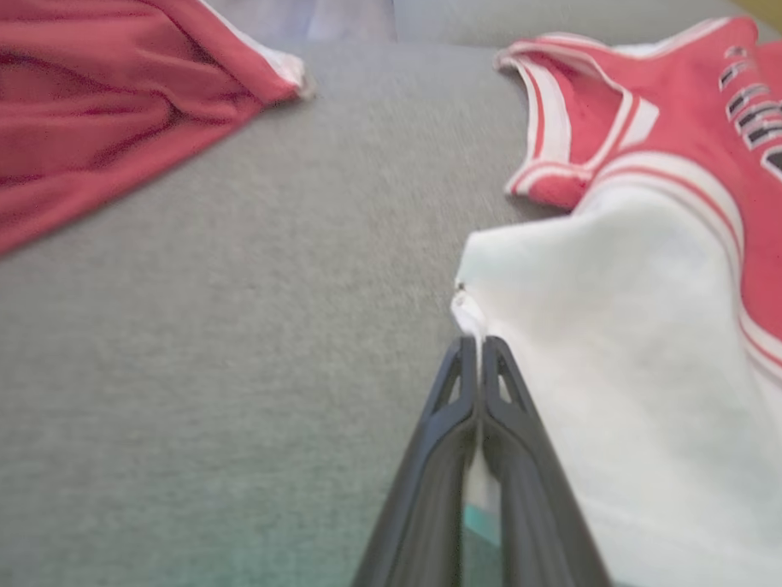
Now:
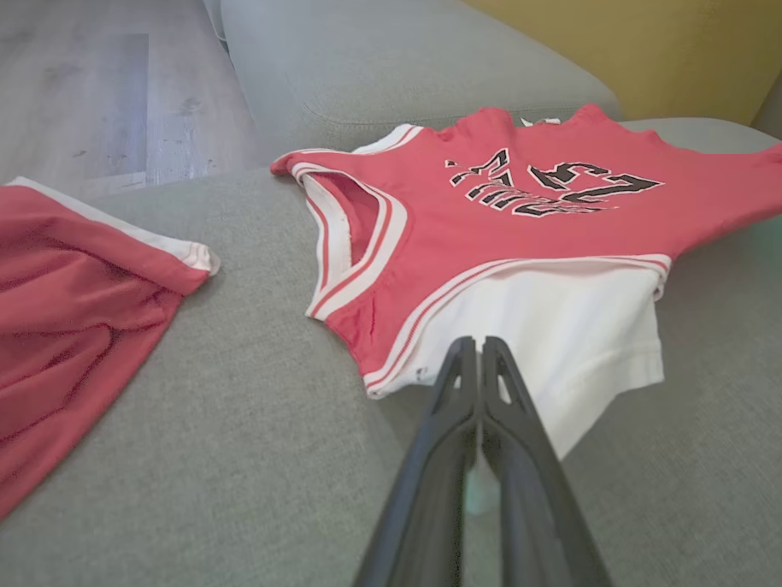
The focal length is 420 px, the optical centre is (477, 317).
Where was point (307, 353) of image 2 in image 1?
[380, 188]
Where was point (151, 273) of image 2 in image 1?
[234, 64]
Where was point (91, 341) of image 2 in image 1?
[145, 110]
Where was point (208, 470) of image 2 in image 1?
[219, 275]
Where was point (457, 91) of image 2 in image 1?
[621, 21]
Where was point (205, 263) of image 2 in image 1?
[297, 78]
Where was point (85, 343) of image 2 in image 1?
[137, 109]
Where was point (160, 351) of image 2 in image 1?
[218, 149]
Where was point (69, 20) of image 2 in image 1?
out of view
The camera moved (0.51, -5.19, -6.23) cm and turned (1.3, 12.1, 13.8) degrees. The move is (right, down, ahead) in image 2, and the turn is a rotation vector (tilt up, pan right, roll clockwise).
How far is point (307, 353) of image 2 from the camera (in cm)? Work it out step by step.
Same point in image 1: (380, 188)
Lens distortion: small
Corrected for the turn = (380, 188) rotated by (-1.3, -12.1, -13.8) degrees = (252, 228)
Parallax in y = 228 − 353 = -125 px
Pixels from centre = 228 − 317 = -89 px
Depth = (focal length × move down − pixels from centre × move ahead) / parallax = (420 × (-5.19) − (-89) × (-6.23)) / (-125) = (-2179.8 − 554.47) / (-125) = -2734.27 / (-125) = 21.9 cm
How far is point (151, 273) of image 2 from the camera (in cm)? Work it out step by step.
Same point in image 1: (234, 64)
Lens distortion: too large to triangulate
Depth ≈ 21.6 cm
